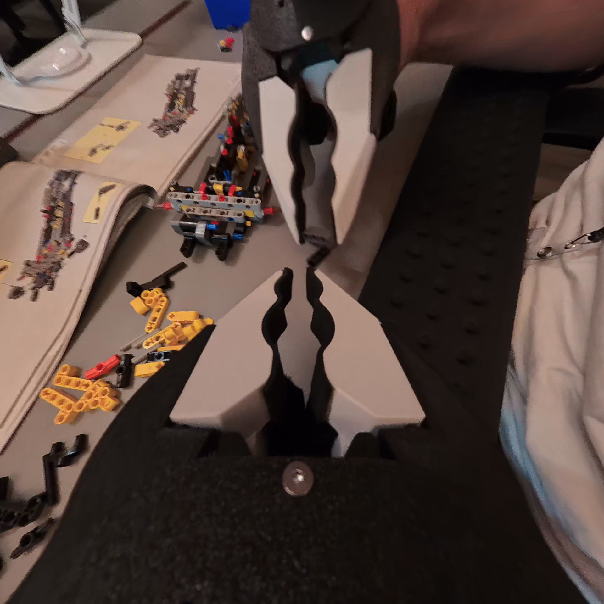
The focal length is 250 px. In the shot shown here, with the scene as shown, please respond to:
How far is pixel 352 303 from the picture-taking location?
108mm

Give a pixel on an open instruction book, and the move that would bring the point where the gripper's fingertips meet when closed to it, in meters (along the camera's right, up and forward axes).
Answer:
[131, 140], offset (-0.207, 0.181, 0.154)

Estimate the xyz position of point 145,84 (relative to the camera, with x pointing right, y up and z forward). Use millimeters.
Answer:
(-224, 310, 362)

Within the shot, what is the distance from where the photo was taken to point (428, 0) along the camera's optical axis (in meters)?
0.18

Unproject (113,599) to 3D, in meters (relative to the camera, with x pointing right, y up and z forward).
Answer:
(-0.027, -0.043, 0.037)

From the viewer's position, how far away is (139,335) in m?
0.20

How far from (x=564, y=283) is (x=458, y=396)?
0.407ft

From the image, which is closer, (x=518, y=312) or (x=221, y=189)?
(x=518, y=312)

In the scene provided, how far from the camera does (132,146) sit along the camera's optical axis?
0.30 m

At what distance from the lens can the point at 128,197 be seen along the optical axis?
0.24m

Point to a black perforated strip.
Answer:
(457, 261)

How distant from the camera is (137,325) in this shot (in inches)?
8.17

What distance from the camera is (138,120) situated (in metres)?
0.33

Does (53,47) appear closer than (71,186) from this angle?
No

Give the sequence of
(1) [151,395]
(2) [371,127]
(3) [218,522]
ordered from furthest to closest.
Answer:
(2) [371,127] → (1) [151,395] → (3) [218,522]

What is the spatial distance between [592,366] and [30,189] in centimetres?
49.7

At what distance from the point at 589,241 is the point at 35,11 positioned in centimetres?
348.9

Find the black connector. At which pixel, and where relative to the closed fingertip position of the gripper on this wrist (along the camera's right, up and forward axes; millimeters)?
(318,256), offset (13, 19, 37)

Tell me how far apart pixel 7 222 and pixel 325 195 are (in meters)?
0.32

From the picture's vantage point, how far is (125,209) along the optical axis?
23.5cm

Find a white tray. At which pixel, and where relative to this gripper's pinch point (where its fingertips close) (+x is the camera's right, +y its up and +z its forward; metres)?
(65, 72), offset (-0.363, 0.339, 0.237)
